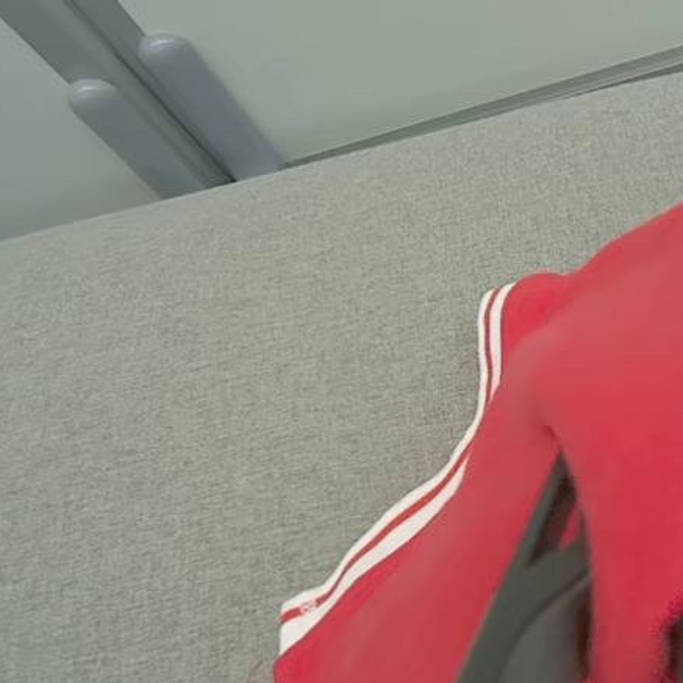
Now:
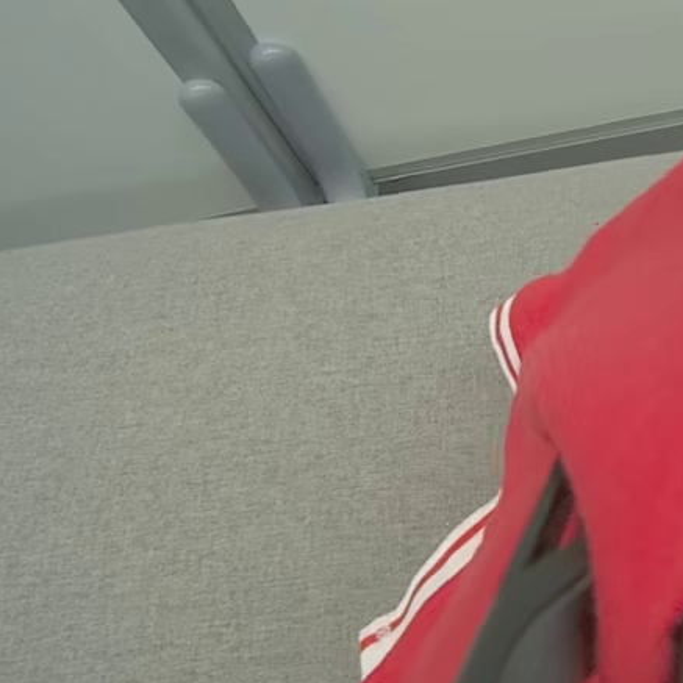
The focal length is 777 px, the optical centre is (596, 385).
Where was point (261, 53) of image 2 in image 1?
[151, 46]
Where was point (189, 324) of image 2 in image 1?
[49, 331]
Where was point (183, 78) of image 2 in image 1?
[70, 81]
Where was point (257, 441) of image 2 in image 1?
[122, 452]
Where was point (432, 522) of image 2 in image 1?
[314, 523]
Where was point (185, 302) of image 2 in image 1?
[45, 308]
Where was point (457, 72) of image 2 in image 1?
[365, 48]
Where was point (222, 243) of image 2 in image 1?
[86, 240]
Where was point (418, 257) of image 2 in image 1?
[295, 233]
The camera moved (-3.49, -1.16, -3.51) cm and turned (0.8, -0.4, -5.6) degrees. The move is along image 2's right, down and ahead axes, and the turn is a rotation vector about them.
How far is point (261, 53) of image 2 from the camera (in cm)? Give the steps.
In image 1: (151, 46)
Lens distortion: too large to triangulate
Depth by eye ≈ 59.5 cm
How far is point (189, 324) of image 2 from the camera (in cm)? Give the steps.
In image 1: (49, 331)
Lens distortion: too large to triangulate
Depth by eye ≈ 35.5 cm
